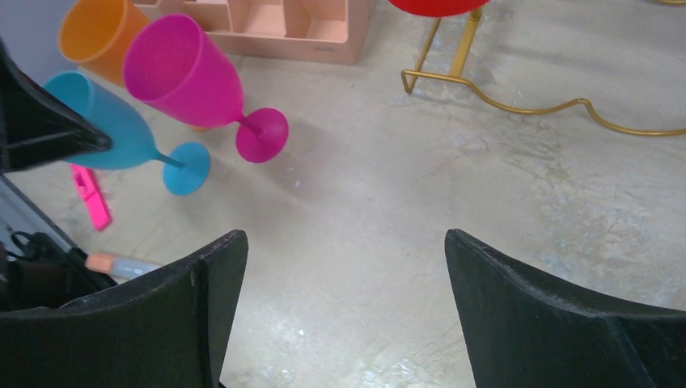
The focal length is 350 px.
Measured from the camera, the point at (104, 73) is 0.339m away.
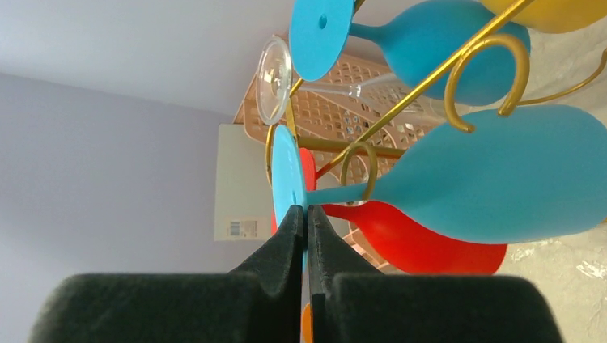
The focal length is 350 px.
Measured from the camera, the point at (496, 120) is 0.172m away.
